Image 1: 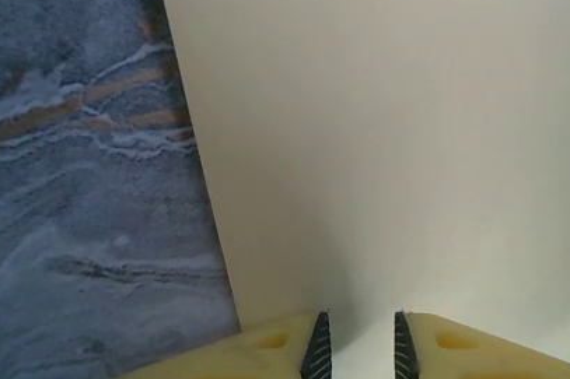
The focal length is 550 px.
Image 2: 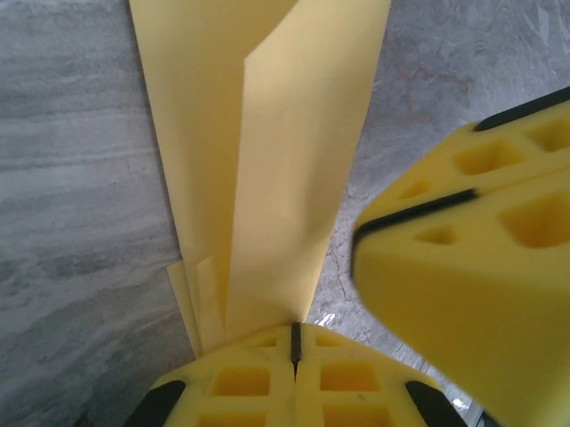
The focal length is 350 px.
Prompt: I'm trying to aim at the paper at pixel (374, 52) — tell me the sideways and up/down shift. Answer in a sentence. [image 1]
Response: Move 0.2 cm to the right and 4.5 cm up to align with the paper at pixel (374, 52).

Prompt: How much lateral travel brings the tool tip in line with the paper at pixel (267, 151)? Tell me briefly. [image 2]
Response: About 0.5 cm to the left.

